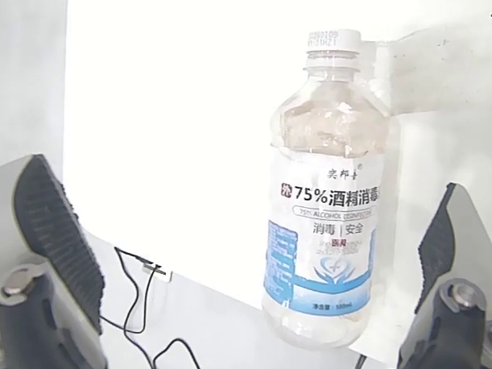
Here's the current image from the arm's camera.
is the bottle more than 10 cm across
Yes or no? no
Compared to the label, which way vertically is the white cap located at (335, 39) in the image, down or up? up
Based on the image, is the label less than 11 cm across? Yes or no? yes
which way should the label move sideways to be horizontally centered in the image? one word please. left
Image question: is the bottle up or down from the label? up
